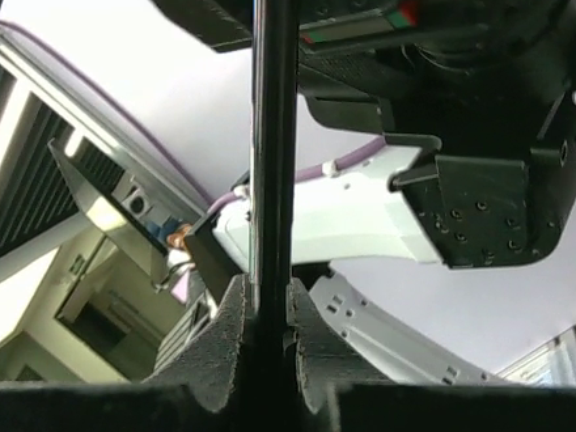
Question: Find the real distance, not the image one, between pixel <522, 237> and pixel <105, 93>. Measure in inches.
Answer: 26.0 inches

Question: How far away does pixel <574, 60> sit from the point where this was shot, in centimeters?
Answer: 20.2 centimeters

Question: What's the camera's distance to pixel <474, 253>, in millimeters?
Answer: 245 millimeters

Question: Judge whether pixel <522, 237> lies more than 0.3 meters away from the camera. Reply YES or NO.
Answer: NO

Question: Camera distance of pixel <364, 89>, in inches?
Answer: 9.1 inches

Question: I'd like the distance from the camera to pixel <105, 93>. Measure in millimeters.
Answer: 739 millimeters

